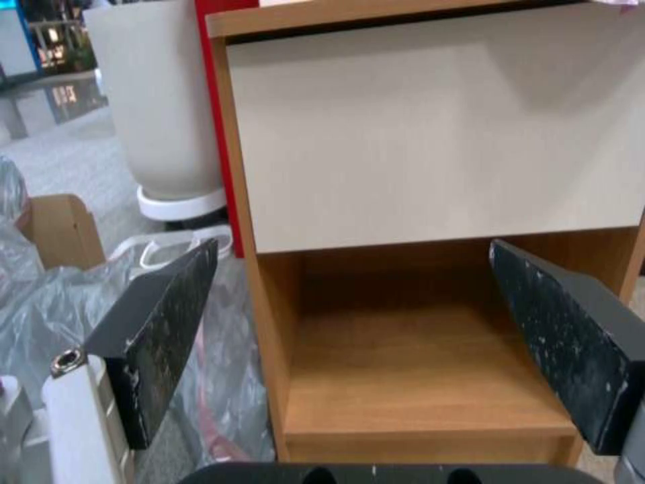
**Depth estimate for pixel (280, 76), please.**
roughly 10.6 inches

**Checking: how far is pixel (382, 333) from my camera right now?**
roughly 21.3 inches

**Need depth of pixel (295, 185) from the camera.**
roughly 11.9 inches

